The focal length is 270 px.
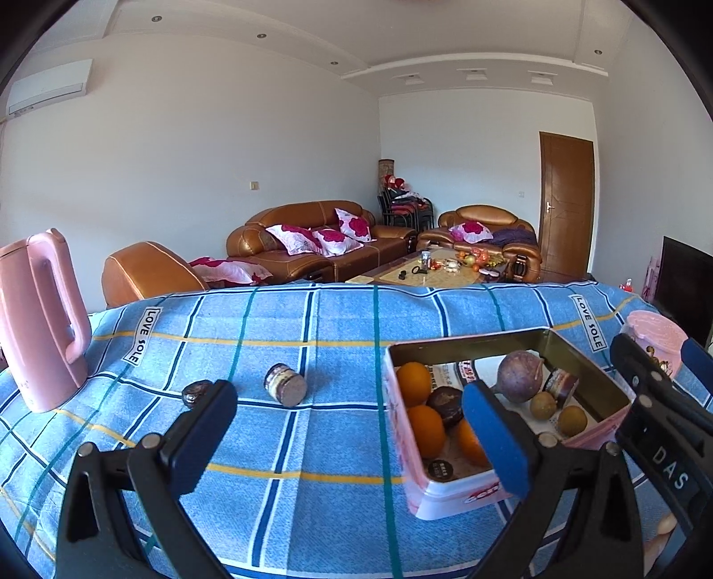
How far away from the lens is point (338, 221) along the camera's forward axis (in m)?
2.964

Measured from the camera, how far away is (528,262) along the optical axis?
2.518 m

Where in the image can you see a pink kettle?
(40, 320)

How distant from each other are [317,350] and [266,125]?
290.2 centimetres

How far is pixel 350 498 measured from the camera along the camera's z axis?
0.483 feet

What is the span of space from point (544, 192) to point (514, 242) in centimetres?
120.3

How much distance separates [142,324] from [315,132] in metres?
3.343

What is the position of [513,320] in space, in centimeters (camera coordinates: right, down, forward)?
(20.6, 1.9, 29.7)

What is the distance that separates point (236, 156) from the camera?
7.083ft

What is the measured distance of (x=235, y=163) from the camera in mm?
2166

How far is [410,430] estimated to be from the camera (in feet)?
0.490

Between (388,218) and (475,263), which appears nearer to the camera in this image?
(475,263)

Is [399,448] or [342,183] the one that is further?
[342,183]

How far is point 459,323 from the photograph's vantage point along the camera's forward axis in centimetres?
29.8

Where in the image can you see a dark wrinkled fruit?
(196, 391)

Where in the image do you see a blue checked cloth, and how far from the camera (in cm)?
(312,445), 19.1 cm

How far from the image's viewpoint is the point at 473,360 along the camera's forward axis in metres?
0.266

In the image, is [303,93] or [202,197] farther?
[303,93]

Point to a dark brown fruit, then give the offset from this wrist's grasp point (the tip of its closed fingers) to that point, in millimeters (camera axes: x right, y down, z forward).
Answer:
(447, 401), offset (78, 42, 65)

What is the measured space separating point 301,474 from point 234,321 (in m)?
0.207

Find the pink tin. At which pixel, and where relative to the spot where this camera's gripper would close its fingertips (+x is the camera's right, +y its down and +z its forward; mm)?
[450,495], offset (54, 66, -20)

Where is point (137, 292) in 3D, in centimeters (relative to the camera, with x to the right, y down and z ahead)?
(-79.9, -4.5, 80.7)
